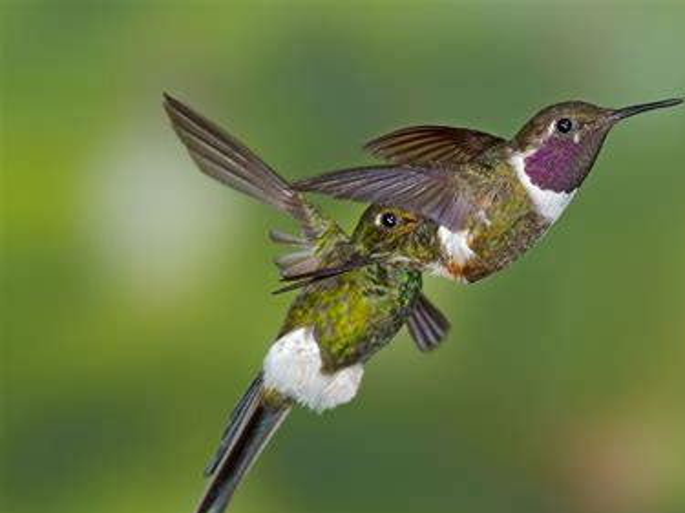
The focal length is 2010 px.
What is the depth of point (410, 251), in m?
0.444
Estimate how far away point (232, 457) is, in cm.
45.5
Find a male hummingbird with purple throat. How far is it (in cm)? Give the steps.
Position in the image: (483, 179)
Edge pixels: (293, 187), (680, 99)
Span in the image = √((680 - 293)² + (187 - 99)²) = 397 px
Real span ≈ 8.6 cm
Distance from the camera = focal length · real span / span in the image = 2010 · 8.6 / 397 = 43.5 cm
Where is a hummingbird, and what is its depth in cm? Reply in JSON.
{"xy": [296, 360], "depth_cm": 47.3}
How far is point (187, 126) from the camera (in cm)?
44.0
